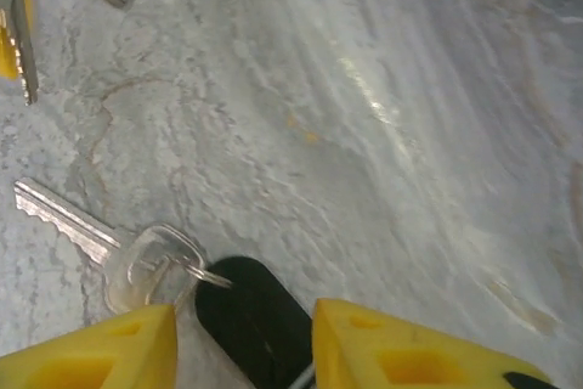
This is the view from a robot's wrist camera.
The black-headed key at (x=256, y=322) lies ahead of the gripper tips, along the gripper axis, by 2.0 centimetres.
